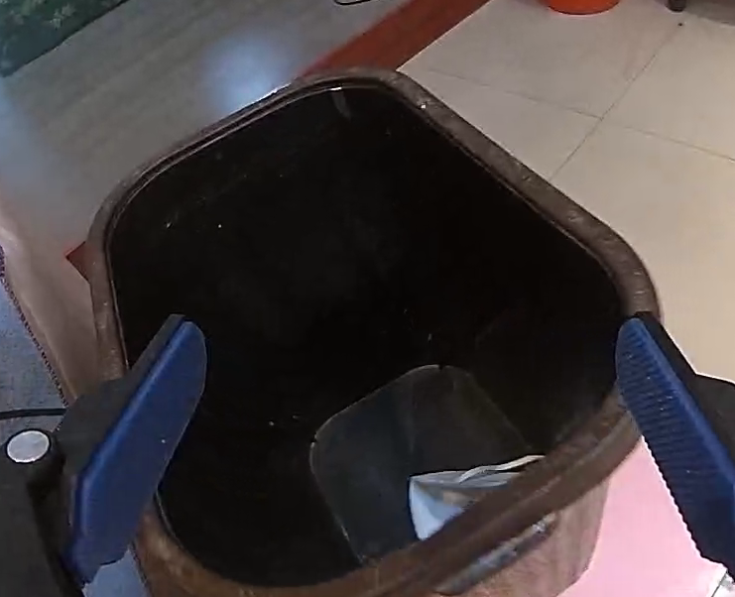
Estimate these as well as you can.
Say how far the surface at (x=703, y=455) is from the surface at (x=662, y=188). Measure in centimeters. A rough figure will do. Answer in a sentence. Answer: The surface at (x=662, y=188) lies at a distance from the surface at (x=703, y=455) of about 103 cm.
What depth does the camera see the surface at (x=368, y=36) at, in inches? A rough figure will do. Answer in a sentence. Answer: The distance between the lens and the surface at (x=368, y=36) is 53 in.
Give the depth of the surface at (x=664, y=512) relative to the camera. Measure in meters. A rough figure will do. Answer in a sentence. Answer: In this image, the depth of the surface at (x=664, y=512) is roughly 0.41 m.
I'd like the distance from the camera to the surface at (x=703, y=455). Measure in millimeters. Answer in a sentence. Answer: Along the camera's viewing axis, the surface at (x=703, y=455) is 75 mm out.
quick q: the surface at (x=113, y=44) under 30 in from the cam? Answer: nope
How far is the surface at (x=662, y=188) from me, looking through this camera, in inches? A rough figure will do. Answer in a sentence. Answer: The estimated depth of the surface at (x=662, y=188) from the camera is 38 in.
